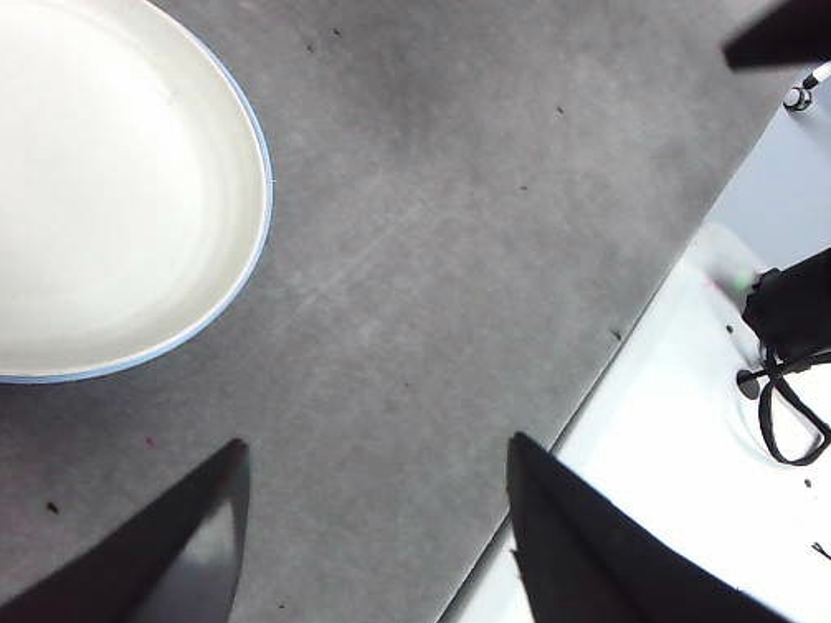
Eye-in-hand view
fingertip-to-white plate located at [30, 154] lateral offset ... left 0.15 metres
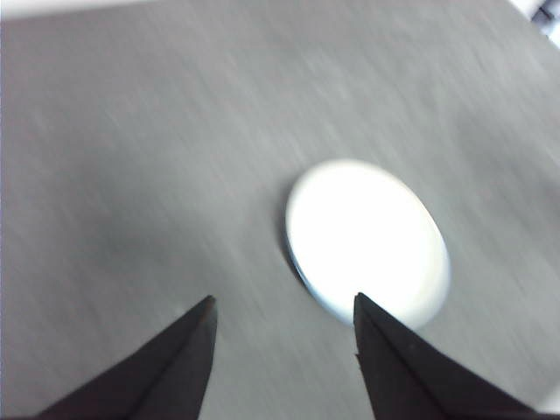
fingertip-to-white plate located at [368, 241] lateral offset ... right 0.10 metres
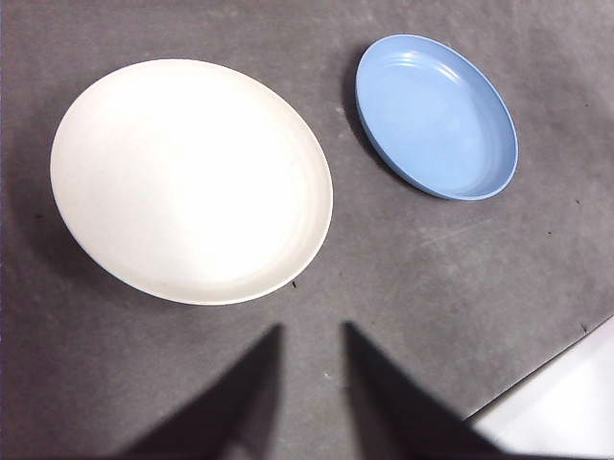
fingertip-to-white plate located at [192, 181] lateral offset ... left 0.10 metres
